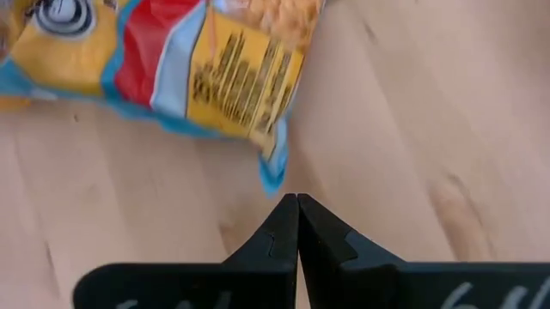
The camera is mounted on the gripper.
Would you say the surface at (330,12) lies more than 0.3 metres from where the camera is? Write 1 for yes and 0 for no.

0

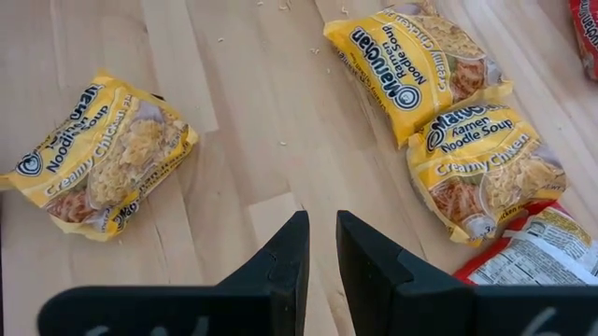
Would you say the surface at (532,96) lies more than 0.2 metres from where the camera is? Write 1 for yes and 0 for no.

1

